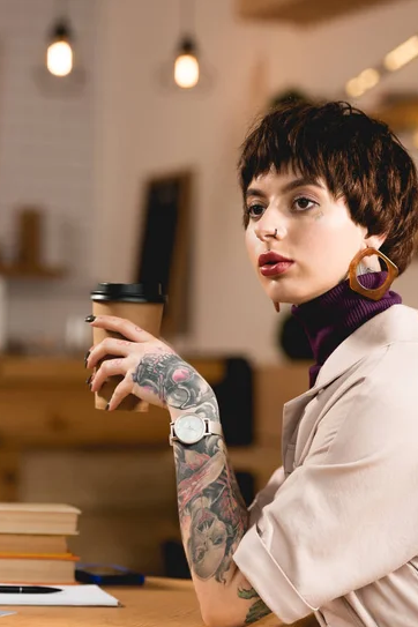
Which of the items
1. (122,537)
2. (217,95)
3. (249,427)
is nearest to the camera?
(122,537)

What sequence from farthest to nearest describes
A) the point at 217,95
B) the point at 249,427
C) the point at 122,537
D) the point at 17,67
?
the point at 17,67 > the point at 217,95 > the point at 249,427 > the point at 122,537

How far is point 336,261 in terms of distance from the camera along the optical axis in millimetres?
1466

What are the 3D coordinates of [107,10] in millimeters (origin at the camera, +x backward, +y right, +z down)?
(-7726, -660, -1977)

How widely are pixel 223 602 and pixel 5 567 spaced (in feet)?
1.32

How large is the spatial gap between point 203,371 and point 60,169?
319 centimetres

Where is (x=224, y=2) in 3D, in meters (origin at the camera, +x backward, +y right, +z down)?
(-6.31, 0.08, -1.66)

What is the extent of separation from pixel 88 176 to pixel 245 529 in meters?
6.41

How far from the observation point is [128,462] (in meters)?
3.91

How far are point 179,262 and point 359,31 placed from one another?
1852 millimetres

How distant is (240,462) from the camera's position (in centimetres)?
466

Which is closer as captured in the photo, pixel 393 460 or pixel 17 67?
pixel 393 460

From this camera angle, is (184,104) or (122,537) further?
(184,104)

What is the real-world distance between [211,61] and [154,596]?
499cm

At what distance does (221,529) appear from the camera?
4.61 ft

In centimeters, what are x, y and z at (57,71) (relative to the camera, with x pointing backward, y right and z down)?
(-501, -64, -103)

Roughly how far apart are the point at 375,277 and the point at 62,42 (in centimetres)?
376

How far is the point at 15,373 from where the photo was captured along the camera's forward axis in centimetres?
455

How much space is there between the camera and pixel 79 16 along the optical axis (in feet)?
25.5

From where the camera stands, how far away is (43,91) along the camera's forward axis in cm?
754

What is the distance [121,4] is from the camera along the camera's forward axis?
7.53m

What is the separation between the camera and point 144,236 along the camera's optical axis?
6.89m

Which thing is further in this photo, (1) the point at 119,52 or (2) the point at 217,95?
(1) the point at 119,52
